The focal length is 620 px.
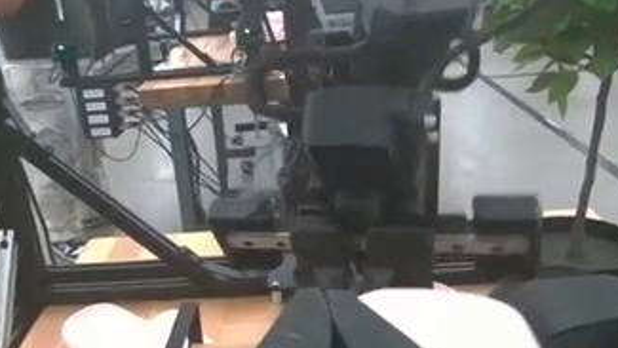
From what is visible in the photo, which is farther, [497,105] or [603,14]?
[497,105]

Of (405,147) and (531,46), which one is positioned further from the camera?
(531,46)

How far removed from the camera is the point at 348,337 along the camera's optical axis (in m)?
0.088

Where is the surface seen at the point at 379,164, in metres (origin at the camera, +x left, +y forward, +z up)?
(-0.036, 0.328, 0.004)

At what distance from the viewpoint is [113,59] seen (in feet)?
7.141

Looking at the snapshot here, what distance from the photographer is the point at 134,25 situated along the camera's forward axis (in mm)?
2145

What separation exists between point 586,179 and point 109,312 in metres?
0.512

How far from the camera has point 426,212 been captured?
34.6 centimetres

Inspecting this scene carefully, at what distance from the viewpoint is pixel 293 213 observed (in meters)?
0.360

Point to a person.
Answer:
[27, 6]

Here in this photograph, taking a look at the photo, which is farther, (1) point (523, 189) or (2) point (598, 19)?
(1) point (523, 189)

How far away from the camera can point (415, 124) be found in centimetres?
33.1

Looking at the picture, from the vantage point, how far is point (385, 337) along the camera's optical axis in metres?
0.089

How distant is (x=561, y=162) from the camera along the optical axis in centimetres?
349.9

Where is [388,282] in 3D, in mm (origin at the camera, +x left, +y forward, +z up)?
(-43, 336, -59)

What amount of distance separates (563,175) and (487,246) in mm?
3218

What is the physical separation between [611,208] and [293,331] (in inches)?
129.18

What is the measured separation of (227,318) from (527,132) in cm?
365.0
